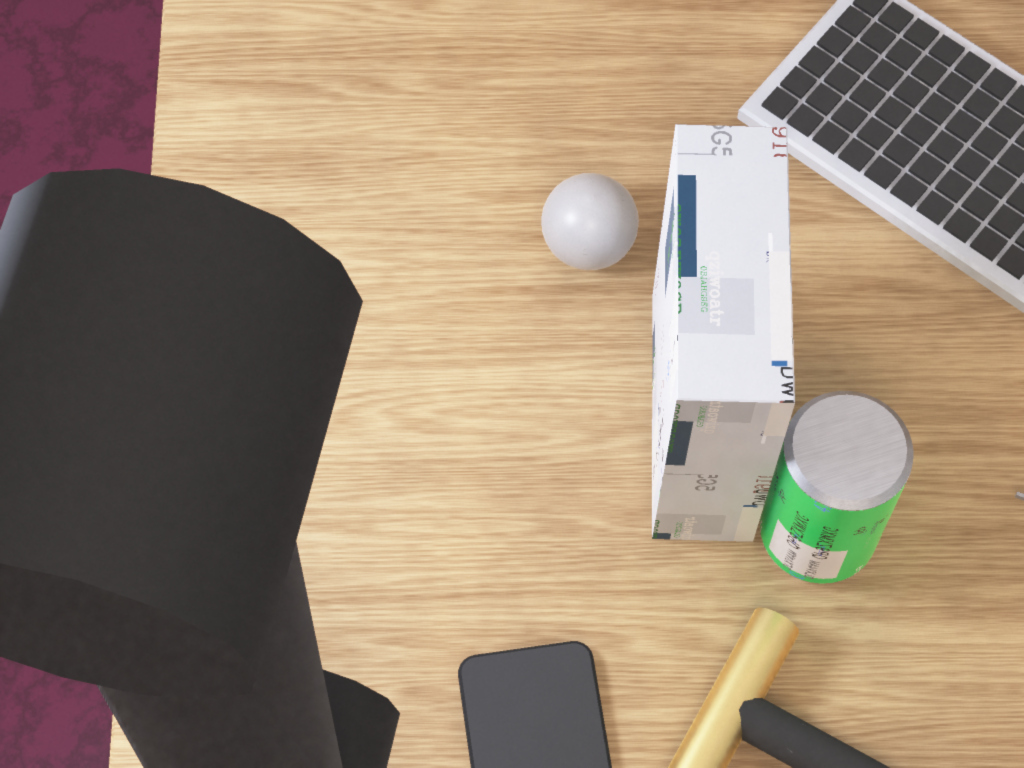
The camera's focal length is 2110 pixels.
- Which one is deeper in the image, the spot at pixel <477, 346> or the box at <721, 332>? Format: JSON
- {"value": "spot at pixel <477, 346>"}
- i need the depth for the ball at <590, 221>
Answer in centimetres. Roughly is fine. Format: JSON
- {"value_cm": 120}
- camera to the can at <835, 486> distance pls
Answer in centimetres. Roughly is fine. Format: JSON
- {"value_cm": 106}
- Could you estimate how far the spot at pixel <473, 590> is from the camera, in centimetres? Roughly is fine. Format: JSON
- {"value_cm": 117}
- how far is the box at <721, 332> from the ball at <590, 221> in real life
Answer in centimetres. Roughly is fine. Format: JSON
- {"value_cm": 20}
